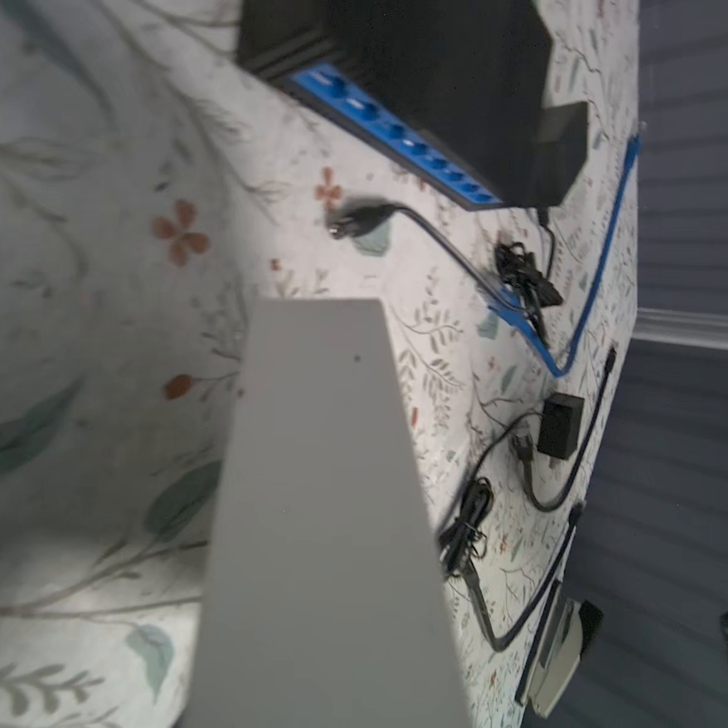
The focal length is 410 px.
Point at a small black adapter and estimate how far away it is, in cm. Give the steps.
Location: (562, 405)
Opposite edges: (555, 456), (565, 394)
Size in the image = sqrt((565 - 555)^2 + (456 - 394)^2) = 63 px
True size ≈ 5.4 cm
Depth = focal length * true size / size in the image = 410 * 5.4 / 63 = 35.1 cm
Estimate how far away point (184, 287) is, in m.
0.104
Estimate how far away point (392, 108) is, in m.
0.113
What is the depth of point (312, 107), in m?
0.119
